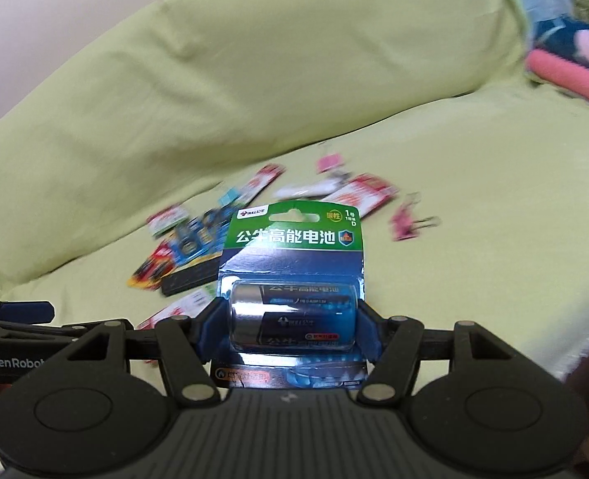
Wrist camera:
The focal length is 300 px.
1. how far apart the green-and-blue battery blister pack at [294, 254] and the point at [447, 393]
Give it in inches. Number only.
4.5
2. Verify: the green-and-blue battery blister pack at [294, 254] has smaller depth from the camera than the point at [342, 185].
Yes
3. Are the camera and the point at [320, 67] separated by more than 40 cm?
Yes
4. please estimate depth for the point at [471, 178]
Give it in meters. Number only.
0.371
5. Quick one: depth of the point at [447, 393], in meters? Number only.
0.053
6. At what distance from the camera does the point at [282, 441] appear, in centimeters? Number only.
4.5
